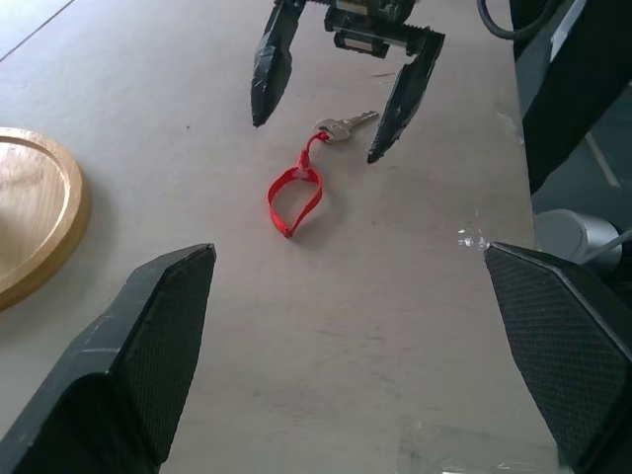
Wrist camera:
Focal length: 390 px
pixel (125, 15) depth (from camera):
0.339 meters.
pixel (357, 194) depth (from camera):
0.244 meters.
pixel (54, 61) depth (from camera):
0.295 meters.
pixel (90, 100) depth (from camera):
0.274 meters.
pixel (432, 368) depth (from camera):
0.184 meters.
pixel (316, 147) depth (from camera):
0.264 meters.
